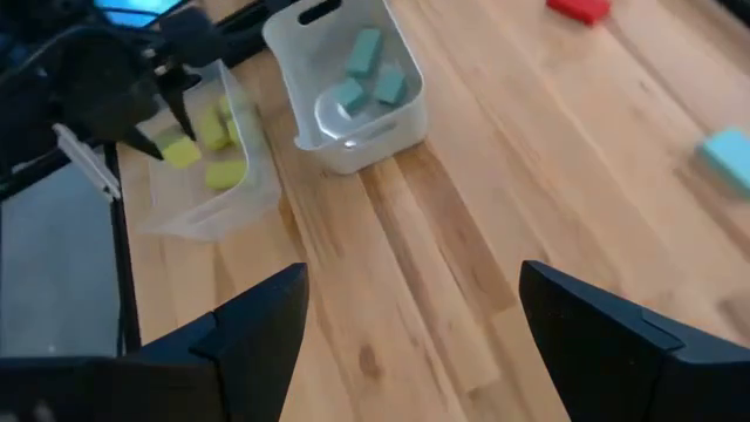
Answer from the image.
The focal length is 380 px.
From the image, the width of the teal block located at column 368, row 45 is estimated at 4 centimeters.
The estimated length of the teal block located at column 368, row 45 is 7 centimeters.
